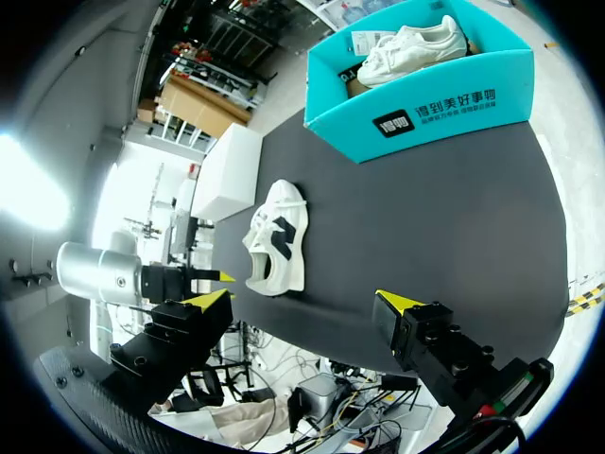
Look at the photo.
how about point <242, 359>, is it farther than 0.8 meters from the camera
yes
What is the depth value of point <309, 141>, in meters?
about 0.535 meters
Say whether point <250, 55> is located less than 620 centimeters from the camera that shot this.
yes
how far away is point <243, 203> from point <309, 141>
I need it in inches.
about 12.2 inches
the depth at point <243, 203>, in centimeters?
about 67.2 centimeters
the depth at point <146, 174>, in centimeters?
about 353.3 centimeters
